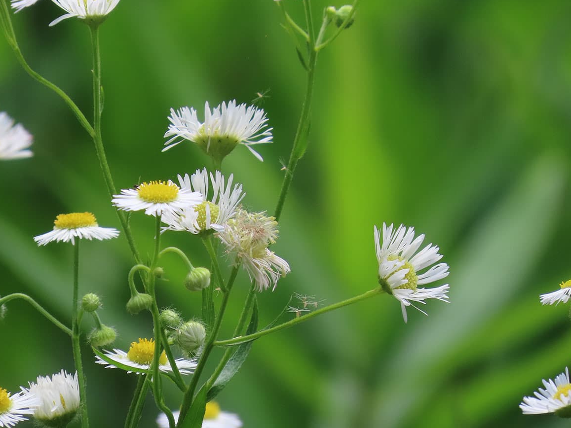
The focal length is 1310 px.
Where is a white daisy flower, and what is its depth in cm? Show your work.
Pixel: (220, 128)
Opposite edges: (166, 131), (270, 128)
Apparent size = √((270 − 166)² + (131 − 128)²) = 104 px
Physical size ≈ 1.6 cm
Distance from the camera = focal length × physical size / apparent size = 1310 × 1.6 / 104 = 20.2 cm
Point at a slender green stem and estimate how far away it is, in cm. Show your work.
Pixel: (299, 318)
Opposite edges: (216, 345), (383, 290)
Apparent size = √((383 − 216)² + (345 − 290)²) = 176 px
Physical size ≈ 2.6 cm
Distance from the camera = focal length × physical size / apparent size = 1310 × 2.6 / 176 = 19.4 cm
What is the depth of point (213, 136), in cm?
20.5
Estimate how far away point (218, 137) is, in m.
0.205
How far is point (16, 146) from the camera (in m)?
0.235
